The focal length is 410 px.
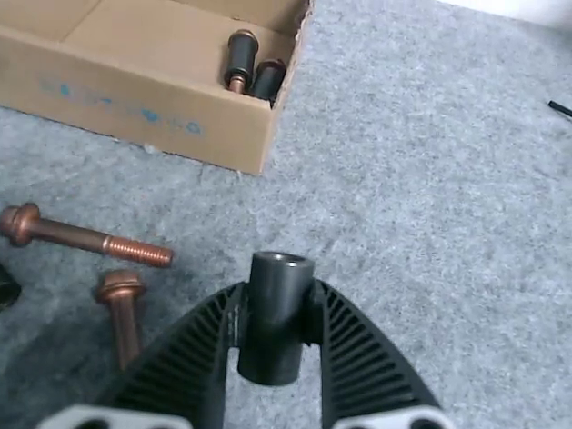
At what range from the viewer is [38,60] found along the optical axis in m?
0.20

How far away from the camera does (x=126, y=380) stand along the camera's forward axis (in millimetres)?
86

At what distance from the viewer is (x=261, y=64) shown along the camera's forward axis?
0.881 ft

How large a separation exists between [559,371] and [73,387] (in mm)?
218

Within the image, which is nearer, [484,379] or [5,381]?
[5,381]

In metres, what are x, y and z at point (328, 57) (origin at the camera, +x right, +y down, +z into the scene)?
(0.033, -0.119, 0.312)

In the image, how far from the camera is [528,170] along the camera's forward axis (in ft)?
0.90

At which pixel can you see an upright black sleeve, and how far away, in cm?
[273, 315], 12.2 cm

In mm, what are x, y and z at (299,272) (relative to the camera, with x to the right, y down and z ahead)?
(4, 18, 124)

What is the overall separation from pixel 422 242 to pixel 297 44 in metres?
0.13

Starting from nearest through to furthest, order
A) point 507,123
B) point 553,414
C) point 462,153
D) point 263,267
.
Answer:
point 263,267
point 553,414
point 462,153
point 507,123

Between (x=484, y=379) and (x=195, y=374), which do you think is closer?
(x=195, y=374)

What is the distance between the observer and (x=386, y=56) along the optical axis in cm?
32.5

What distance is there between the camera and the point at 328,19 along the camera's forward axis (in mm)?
343

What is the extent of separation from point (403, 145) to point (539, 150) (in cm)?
10.5

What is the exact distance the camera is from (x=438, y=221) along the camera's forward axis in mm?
237

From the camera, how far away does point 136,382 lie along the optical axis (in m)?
0.09

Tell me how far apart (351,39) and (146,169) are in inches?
8.00
